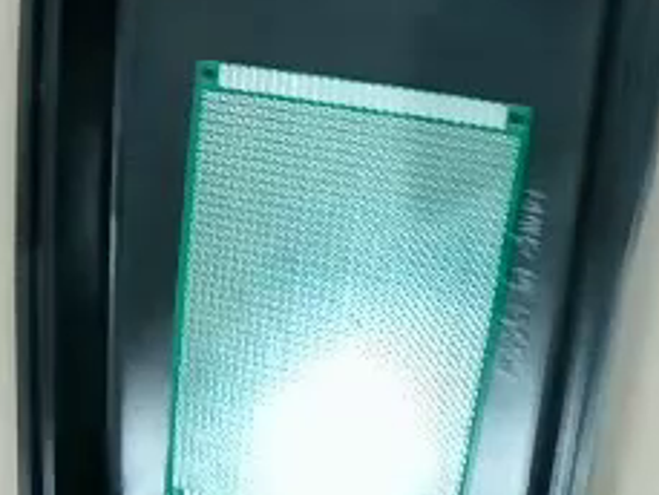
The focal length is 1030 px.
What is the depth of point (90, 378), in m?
0.26
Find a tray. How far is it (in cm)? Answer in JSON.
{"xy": [61, 217], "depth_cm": 23.4}
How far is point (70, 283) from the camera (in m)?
0.24
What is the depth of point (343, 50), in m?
0.23
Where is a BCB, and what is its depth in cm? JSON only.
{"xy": [349, 315], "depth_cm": 24.9}
